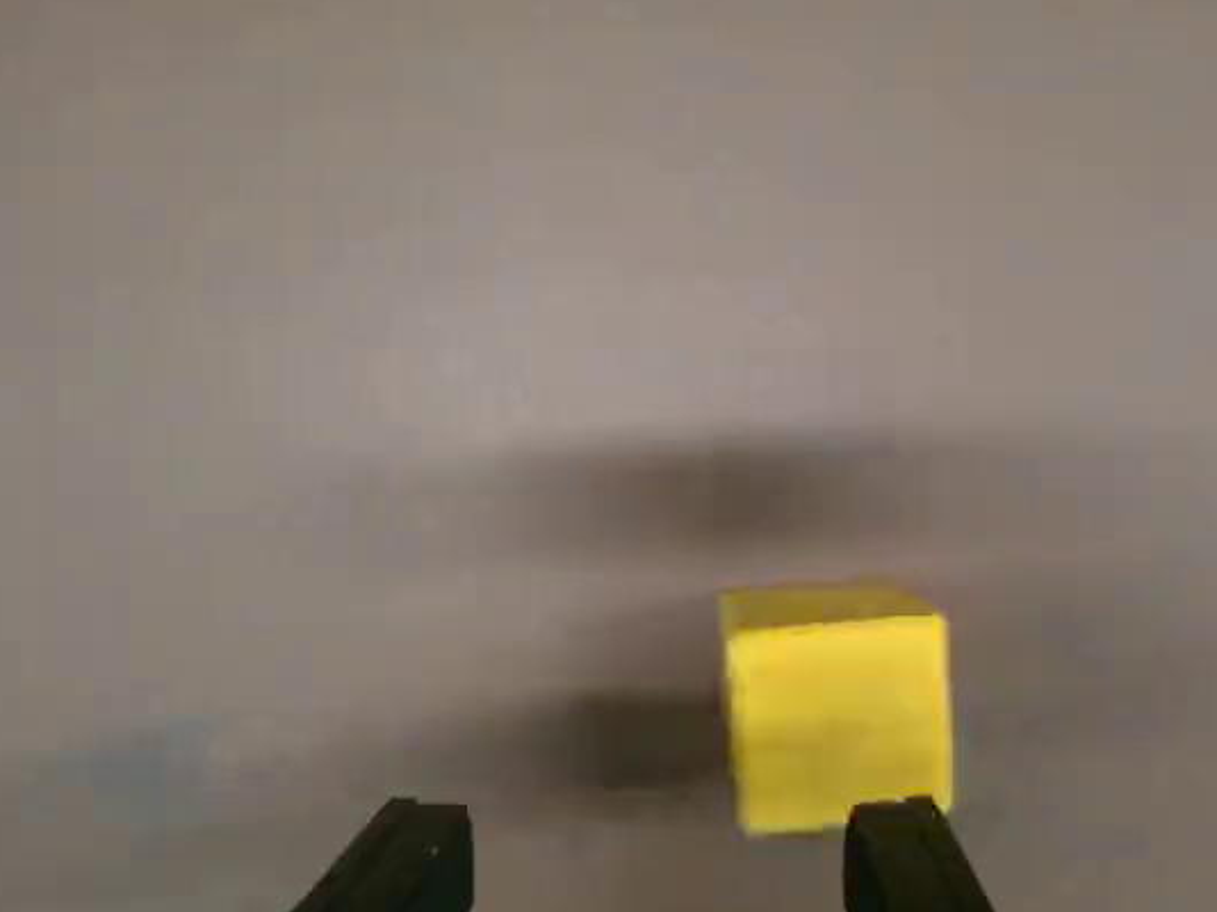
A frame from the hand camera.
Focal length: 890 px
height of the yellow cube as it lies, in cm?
5.1 cm
